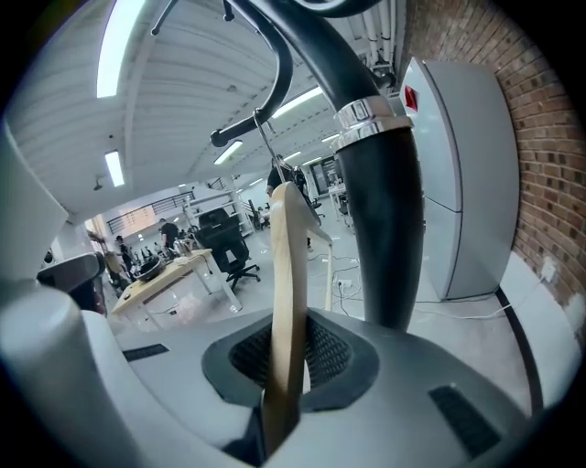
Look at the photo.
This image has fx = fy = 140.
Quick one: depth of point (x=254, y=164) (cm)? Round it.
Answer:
Somewhere near 452 cm.
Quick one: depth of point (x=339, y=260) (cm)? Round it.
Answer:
Somewhere near 176 cm.
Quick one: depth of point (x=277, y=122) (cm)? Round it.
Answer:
Somewhere near 294 cm.
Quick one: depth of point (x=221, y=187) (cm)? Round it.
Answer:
Somewhere near 453 cm.
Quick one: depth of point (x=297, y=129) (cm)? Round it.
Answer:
Somewhere near 351 cm.
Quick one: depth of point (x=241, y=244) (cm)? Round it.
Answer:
Somewhere near 174 cm.
